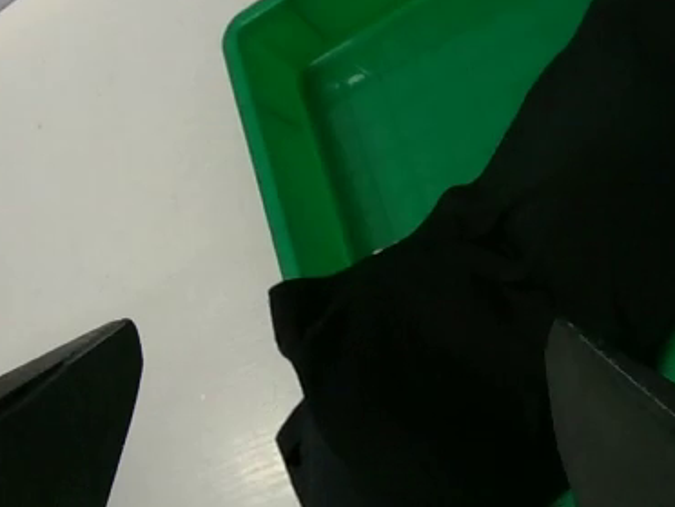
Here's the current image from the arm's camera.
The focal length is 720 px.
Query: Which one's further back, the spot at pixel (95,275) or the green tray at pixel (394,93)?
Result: The spot at pixel (95,275) is deeper.
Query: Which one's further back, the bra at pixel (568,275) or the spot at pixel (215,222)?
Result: The spot at pixel (215,222) is deeper.
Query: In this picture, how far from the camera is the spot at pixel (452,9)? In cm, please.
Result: Depth: 43.2cm.
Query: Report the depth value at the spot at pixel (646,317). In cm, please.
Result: I'd estimate 31.6cm.
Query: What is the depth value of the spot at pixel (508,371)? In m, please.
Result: Approximately 0.353m.
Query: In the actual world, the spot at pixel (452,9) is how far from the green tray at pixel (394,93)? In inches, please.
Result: I'd say 2.4in.
